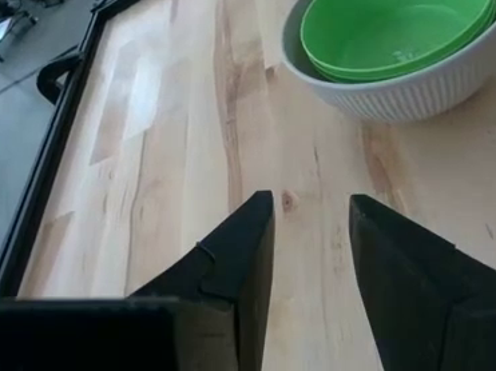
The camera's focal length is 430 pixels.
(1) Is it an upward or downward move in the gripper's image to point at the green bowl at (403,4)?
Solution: up
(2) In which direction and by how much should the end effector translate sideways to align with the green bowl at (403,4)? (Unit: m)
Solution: 0.086 right
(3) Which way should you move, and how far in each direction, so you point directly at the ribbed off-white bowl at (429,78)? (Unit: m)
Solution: 0.070 right, then 0.009 up
